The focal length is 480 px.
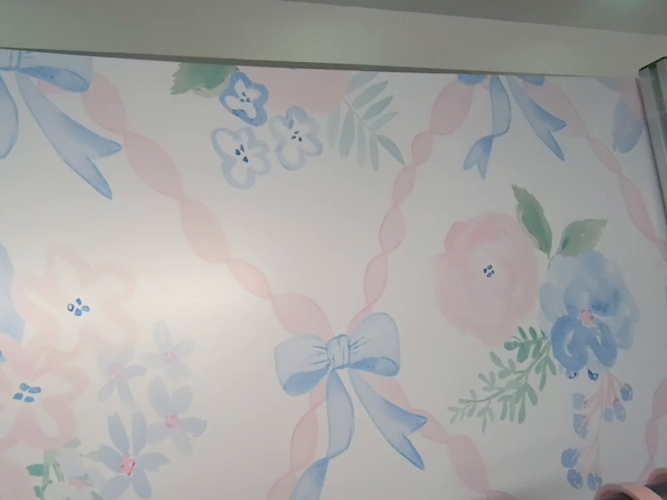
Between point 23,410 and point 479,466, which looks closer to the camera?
point 23,410

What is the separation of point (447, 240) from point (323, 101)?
0.197 meters

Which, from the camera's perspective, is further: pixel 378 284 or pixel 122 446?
pixel 378 284

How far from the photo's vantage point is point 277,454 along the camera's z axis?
418mm

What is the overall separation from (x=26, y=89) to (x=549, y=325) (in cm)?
60.0

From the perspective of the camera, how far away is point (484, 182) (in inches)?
24.49

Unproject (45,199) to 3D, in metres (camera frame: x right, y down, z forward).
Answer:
(-0.234, -0.040, 0.352)

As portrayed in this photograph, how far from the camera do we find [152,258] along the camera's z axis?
0.393 metres

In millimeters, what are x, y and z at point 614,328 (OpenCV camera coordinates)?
(328, 96, 681)

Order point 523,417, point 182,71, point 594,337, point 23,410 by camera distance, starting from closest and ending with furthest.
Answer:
point 23,410, point 182,71, point 523,417, point 594,337

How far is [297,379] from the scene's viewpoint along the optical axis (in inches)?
17.53

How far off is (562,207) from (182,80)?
1.579 feet

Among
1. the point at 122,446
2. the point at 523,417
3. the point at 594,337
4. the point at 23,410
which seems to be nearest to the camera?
the point at 23,410

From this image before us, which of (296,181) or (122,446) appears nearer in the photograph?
(122,446)

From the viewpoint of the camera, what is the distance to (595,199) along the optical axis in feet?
2.321

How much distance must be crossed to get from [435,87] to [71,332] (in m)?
0.477

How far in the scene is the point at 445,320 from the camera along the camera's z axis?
554mm

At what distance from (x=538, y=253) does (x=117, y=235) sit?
490 mm

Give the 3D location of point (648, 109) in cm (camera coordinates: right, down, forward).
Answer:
(39.6, -16.6, 77.8)

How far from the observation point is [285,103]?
0.504m

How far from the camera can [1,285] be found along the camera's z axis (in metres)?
0.318

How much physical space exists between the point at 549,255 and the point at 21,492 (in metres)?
0.611

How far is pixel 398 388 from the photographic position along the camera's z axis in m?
0.504
